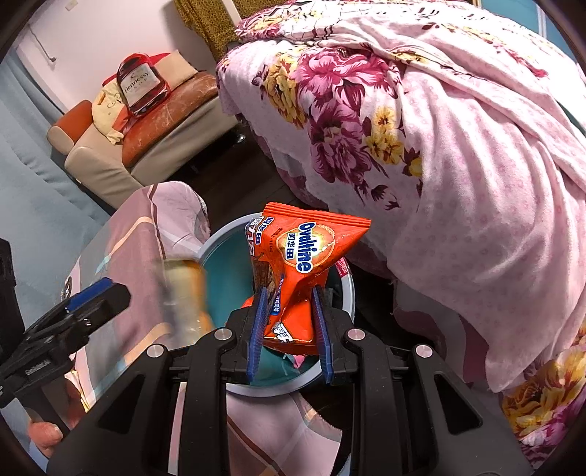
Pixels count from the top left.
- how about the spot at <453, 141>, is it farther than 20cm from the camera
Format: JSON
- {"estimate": false}
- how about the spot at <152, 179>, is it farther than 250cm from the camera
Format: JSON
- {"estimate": false}
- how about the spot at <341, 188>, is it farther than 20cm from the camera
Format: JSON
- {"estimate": true}
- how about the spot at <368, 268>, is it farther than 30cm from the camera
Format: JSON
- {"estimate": true}
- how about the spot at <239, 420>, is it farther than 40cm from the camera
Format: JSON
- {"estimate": false}
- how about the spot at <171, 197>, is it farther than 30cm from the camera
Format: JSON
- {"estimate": true}
